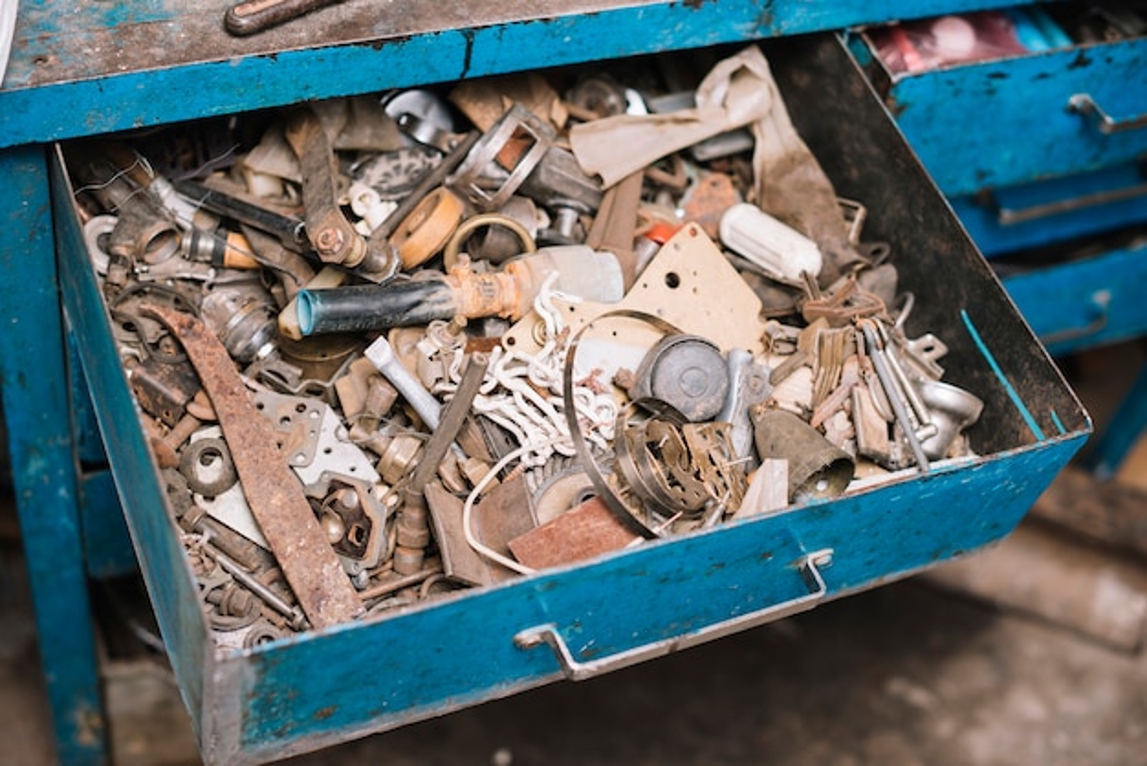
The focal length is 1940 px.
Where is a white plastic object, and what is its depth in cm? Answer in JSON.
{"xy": [770, 242], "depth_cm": 112.4}
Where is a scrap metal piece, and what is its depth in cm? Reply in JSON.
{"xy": [266, 479], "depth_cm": 99.4}
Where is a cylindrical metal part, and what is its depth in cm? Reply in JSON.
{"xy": [374, 306], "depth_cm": 102.3}
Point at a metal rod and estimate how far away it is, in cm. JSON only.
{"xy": [893, 394], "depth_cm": 105.6}
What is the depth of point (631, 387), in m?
1.05
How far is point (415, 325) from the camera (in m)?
1.05
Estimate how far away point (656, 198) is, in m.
1.18
